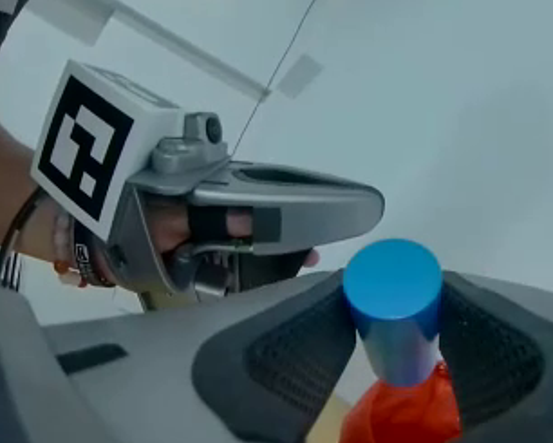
Of the spot at pixel [158, 183] and the spot at pixel [351, 123], the one nearer the lens is the spot at pixel [158, 183].
The cylinder at [394, 304] is at a depth of 0.086 m.
The spot at pixel [412, 190] sits 0.523 m from the camera.
The spot at pixel [261, 250] appears at a camera distance of 0.152 m.
Of the pair the spot at pixel [416, 22] and the spot at pixel [212, 84], the one farther out is the spot at pixel [212, 84].
